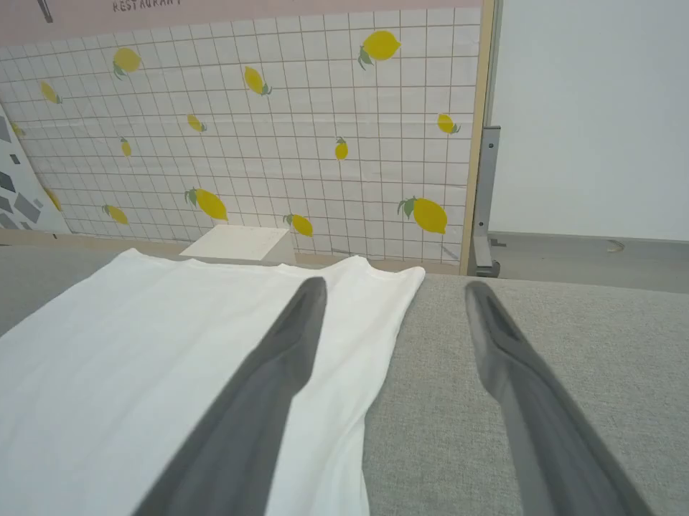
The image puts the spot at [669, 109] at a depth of twenty-eight inches.
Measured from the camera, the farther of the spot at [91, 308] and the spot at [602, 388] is the spot at [91, 308].
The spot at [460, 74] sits twenty-six inches from the camera.
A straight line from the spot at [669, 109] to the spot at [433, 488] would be thirty-nine inches long.
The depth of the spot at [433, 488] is seven inches.
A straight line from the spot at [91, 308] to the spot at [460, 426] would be fourteen inches long.
